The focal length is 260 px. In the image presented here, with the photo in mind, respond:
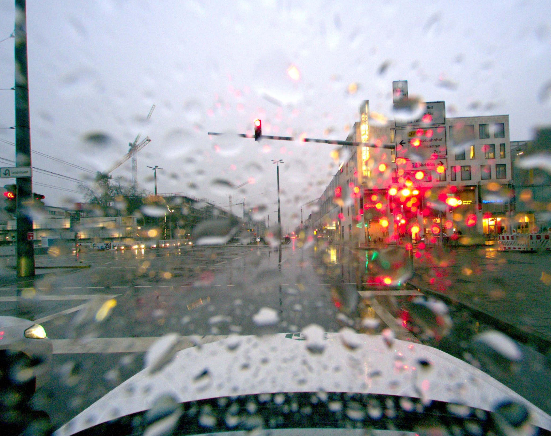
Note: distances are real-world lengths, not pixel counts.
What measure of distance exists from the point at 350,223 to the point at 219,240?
140 ft

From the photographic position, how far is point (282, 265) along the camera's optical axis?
12881 millimetres

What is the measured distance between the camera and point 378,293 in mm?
6345

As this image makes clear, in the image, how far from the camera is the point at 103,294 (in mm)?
7272

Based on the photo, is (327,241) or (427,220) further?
(327,241)

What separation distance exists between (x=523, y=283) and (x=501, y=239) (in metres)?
12.6

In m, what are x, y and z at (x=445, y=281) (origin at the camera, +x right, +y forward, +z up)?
(5.06, 7.05, -1.85)

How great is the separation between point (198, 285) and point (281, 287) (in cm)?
268

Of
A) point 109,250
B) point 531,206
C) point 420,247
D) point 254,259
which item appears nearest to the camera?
point 531,206

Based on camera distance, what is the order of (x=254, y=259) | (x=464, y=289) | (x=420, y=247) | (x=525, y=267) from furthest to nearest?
(x=254, y=259) > (x=420, y=247) > (x=525, y=267) > (x=464, y=289)

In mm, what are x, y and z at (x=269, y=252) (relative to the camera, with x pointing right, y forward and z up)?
(-659, 39936, -5304)

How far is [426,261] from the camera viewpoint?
467 inches

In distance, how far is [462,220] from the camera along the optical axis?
44174 millimetres

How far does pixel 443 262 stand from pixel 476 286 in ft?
18.9

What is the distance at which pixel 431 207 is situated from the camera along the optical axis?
148 ft

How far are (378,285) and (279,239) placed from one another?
39084 mm

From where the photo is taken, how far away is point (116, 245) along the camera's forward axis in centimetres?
6901

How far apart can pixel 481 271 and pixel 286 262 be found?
29.1 ft

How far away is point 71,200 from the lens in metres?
12.2

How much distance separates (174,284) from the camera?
822cm

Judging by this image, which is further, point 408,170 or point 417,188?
point 417,188

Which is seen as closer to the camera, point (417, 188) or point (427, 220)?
point (417, 188)

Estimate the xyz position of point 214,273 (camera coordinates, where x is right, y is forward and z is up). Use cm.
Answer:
(-237, 1056, -220)
